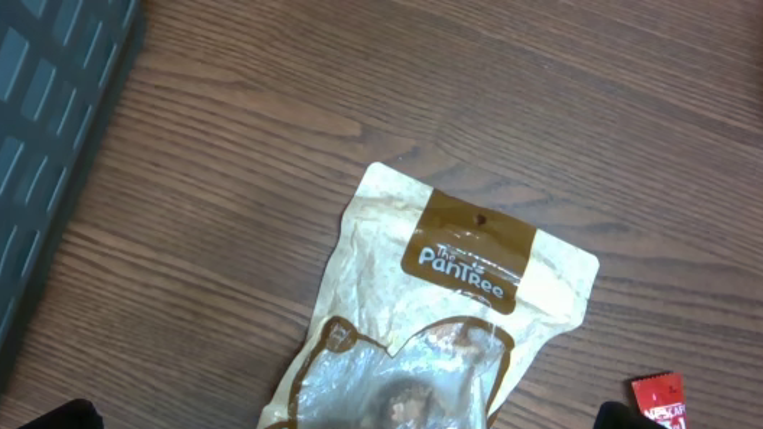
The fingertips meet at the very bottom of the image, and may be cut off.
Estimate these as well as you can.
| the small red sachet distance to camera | 0.30 meters |
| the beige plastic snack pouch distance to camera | 0.27 meters |
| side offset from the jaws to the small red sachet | right: 0.20 meters |
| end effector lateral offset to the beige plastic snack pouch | right: 0.06 meters |
